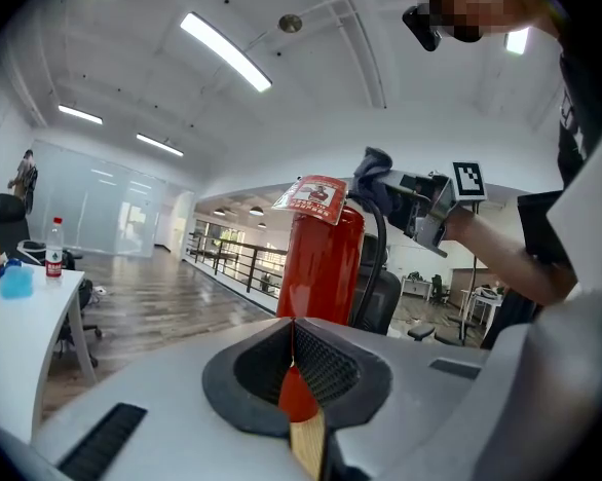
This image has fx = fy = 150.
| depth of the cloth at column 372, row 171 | 0.23 m |
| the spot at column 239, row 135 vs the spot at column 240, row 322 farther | the spot at column 239, row 135 |
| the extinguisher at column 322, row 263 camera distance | 0.22 m |
